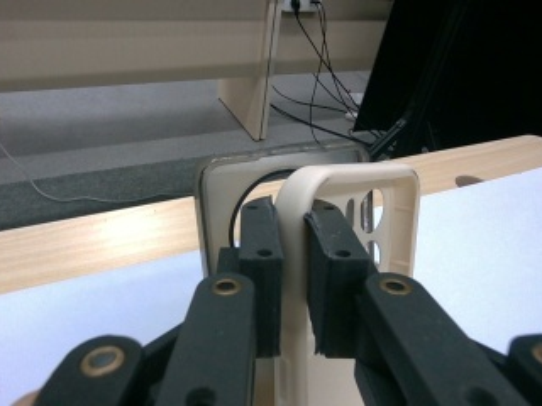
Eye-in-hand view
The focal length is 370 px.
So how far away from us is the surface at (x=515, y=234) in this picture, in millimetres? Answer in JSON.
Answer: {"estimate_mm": 373}
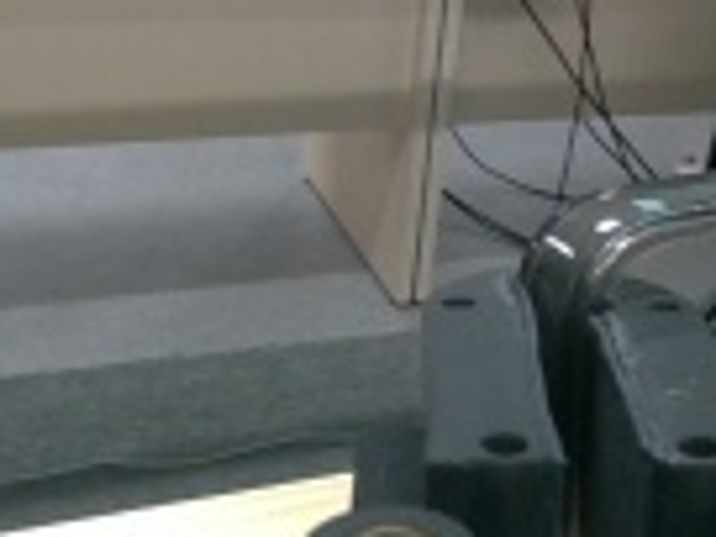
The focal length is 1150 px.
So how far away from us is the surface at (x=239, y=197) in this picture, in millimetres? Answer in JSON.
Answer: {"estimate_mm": 2319}
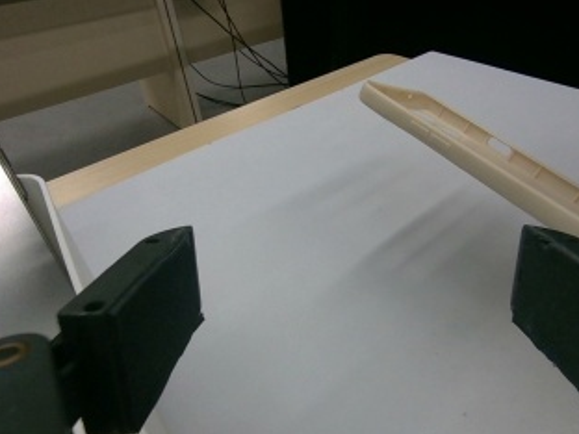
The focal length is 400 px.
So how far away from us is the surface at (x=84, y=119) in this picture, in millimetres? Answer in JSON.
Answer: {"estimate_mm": 2175}
